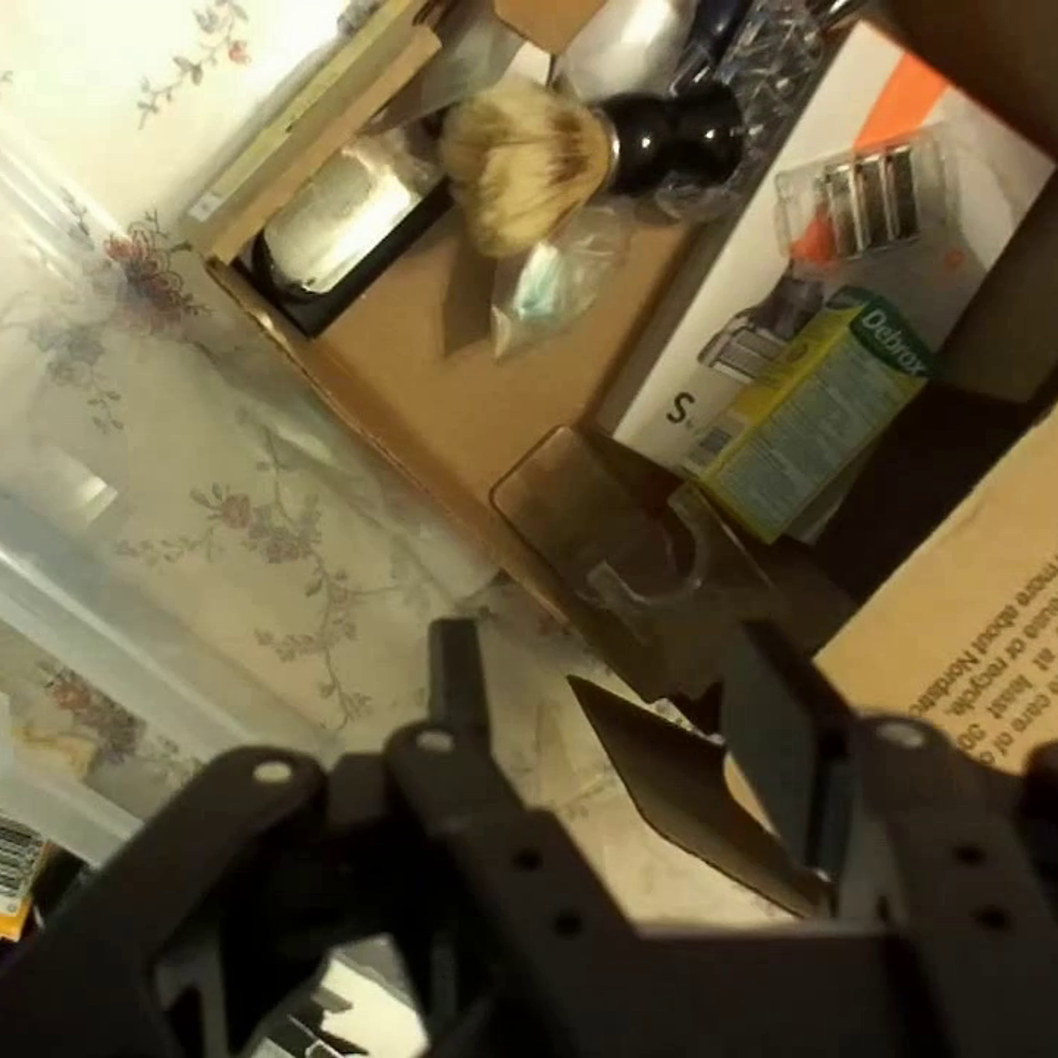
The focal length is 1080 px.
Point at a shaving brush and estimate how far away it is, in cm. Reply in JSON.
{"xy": [542, 152], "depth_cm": 37.4}
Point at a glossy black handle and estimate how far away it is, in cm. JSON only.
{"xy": [681, 134], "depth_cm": 40.5}
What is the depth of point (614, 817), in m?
0.569
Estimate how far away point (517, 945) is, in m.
0.084
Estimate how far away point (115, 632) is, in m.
0.459
